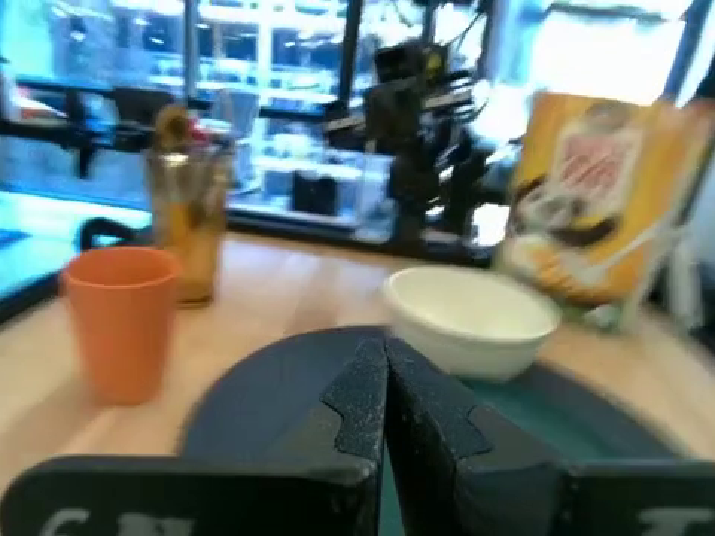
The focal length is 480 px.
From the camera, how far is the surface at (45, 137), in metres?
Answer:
2.014 metres
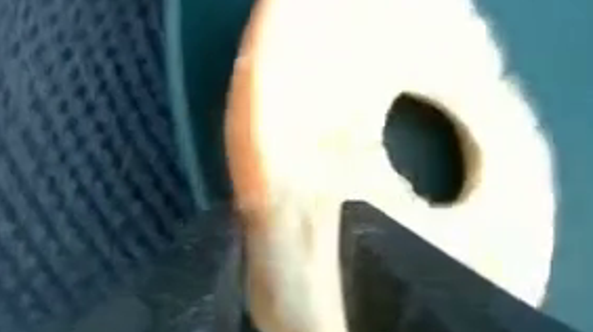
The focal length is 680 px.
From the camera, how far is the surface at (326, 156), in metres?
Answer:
0.125 metres
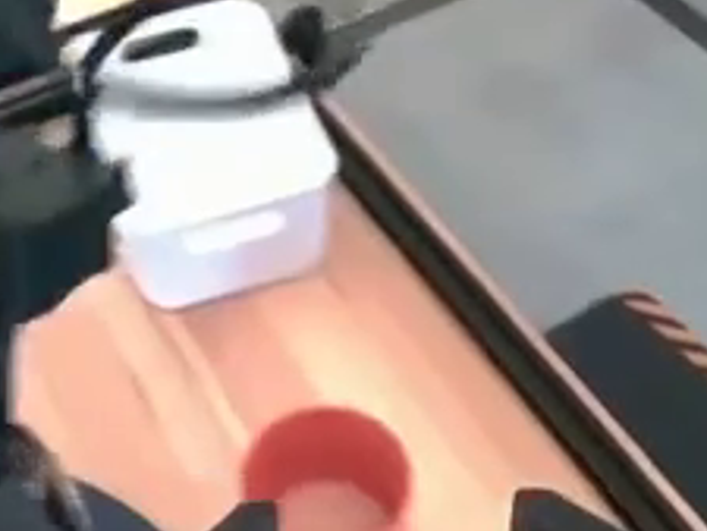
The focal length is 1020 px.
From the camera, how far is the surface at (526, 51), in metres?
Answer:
2.174 metres
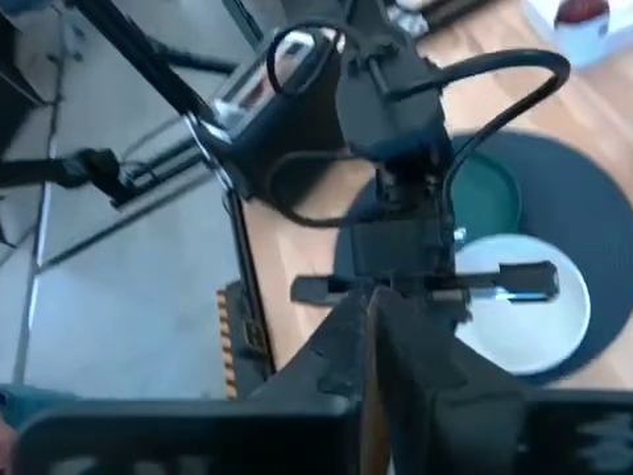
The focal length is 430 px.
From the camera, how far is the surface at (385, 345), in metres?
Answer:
0.090 metres
